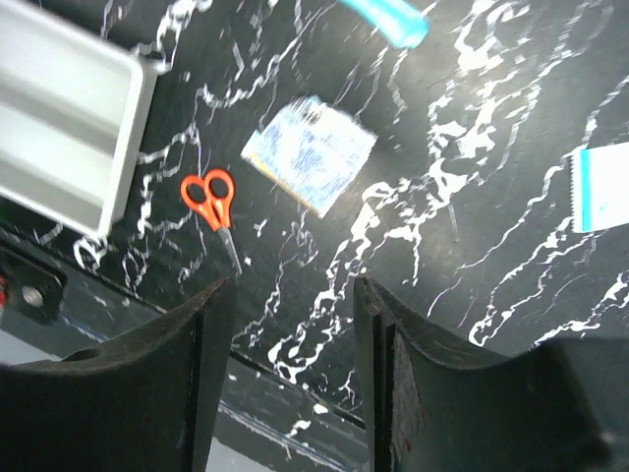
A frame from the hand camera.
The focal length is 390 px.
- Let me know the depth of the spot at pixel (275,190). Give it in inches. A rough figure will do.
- Approx. 12 in
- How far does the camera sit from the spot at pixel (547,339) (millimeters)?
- Approx. 319 mm
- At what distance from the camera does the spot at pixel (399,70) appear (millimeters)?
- Approx. 257 mm
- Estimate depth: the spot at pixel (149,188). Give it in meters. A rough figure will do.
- Approx. 0.32 m
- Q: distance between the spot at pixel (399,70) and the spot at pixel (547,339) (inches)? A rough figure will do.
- Approx. 10 in
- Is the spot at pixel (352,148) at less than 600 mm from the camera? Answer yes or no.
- Yes
